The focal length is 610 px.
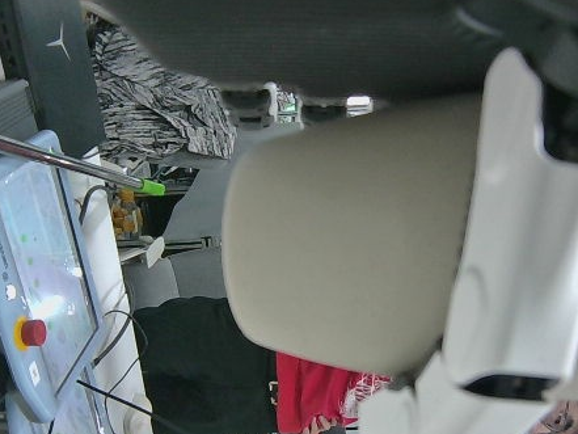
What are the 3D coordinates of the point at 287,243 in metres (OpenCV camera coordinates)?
(0.000, 0.005, 0.111)

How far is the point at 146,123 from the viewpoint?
6.302 ft

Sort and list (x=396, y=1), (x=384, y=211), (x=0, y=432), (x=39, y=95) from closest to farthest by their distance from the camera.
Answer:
(x=396, y=1) → (x=384, y=211) → (x=0, y=432) → (x=39, y=95)

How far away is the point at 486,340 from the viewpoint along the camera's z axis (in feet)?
0.27

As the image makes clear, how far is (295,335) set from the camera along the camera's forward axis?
11.6cm

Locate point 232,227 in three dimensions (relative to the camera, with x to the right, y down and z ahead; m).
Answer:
(-0.011, 0.002, 0.118)

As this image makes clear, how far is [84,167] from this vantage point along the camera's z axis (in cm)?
81.5

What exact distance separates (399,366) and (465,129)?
0.04 meters

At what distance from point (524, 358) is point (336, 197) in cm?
4.2

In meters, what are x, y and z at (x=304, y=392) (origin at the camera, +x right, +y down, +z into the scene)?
(0.035, 0.394, 1.339)

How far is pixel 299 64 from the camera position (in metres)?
0.09

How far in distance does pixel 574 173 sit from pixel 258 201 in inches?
2.31

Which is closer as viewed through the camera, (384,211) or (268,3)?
(268,3)

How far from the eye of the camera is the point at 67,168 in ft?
2.51

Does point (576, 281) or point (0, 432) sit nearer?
point (576, 281)

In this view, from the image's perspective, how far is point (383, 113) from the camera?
11.1 cm

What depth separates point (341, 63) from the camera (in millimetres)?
94

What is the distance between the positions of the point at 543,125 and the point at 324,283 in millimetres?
48

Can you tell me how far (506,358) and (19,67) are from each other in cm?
89.7

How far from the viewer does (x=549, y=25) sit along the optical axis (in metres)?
0.07

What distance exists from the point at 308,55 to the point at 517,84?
0.03 m

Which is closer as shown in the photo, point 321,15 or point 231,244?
point 321,15

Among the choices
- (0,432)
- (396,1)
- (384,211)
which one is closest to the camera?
(396,1)
